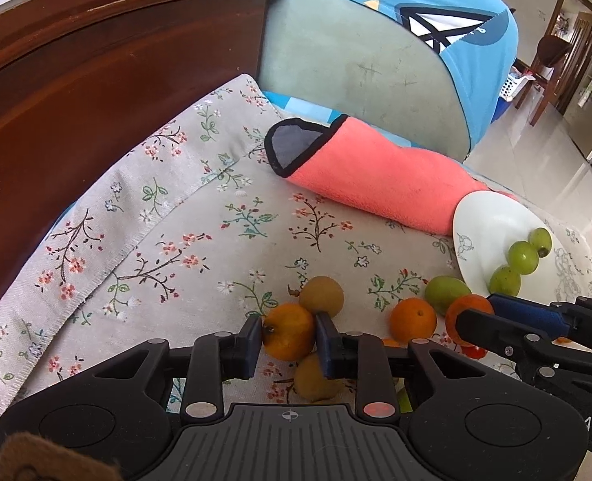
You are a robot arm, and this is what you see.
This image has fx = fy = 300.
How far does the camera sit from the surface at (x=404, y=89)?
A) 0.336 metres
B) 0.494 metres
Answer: A)
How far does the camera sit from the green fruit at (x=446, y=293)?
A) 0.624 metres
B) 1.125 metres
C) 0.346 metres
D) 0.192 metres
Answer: D)
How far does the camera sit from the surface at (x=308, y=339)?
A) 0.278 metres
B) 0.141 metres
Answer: B)
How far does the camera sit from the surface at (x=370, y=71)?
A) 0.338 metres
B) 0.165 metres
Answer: A)
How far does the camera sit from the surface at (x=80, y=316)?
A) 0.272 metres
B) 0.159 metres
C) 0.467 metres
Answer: B)
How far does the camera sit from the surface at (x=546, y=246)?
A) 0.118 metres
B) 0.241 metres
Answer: B)
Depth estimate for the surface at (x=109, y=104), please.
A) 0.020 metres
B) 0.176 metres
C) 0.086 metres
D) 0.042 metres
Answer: B)
